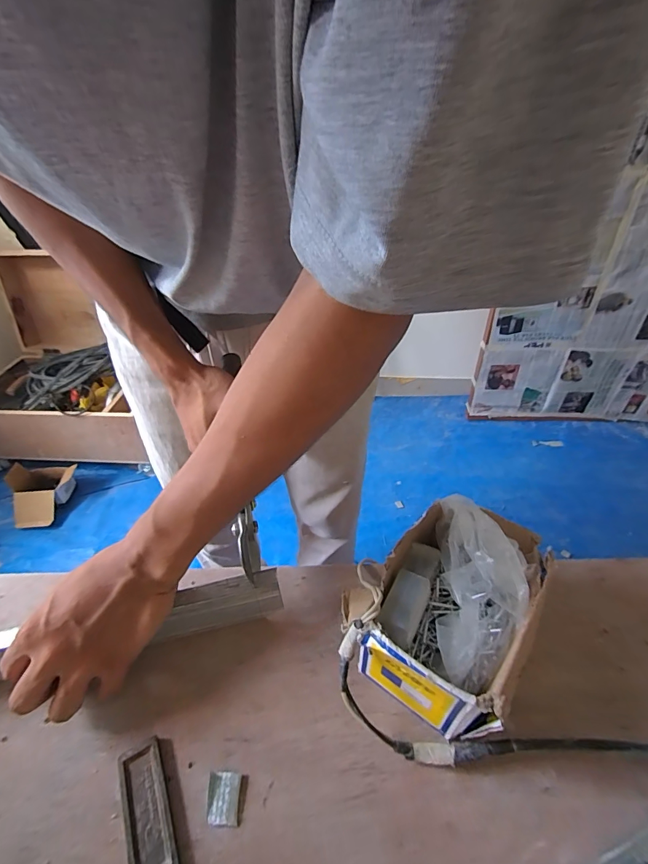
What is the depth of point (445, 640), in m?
0.255
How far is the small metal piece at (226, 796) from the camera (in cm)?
25.8
